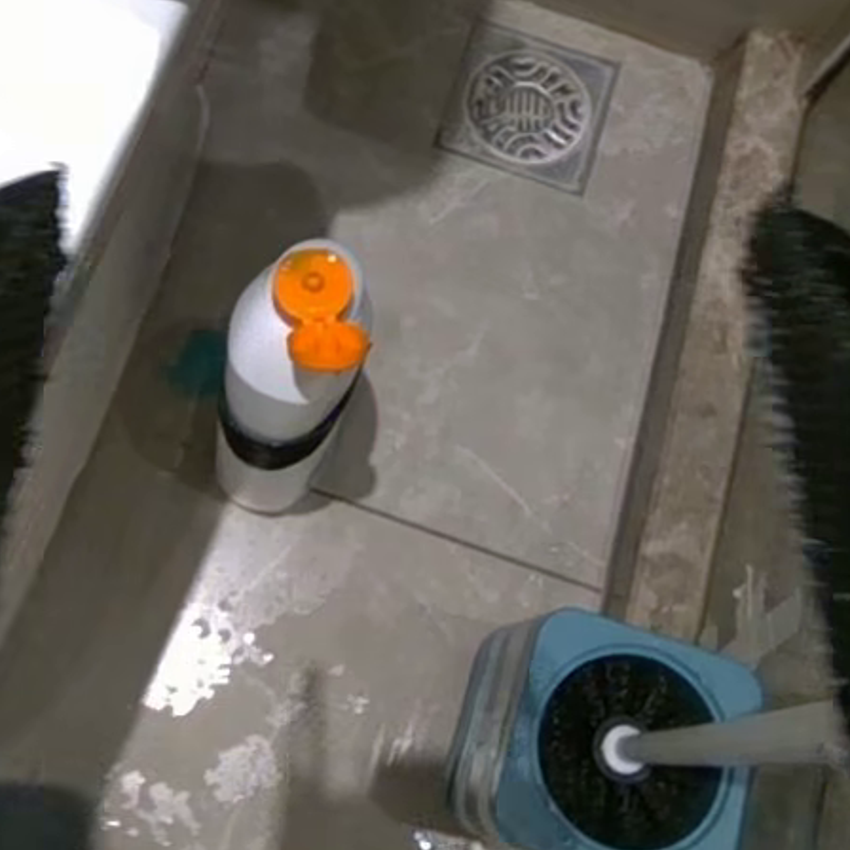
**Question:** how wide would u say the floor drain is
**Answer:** 3.9 inches

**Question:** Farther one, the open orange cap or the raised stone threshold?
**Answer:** the raised stone threshold

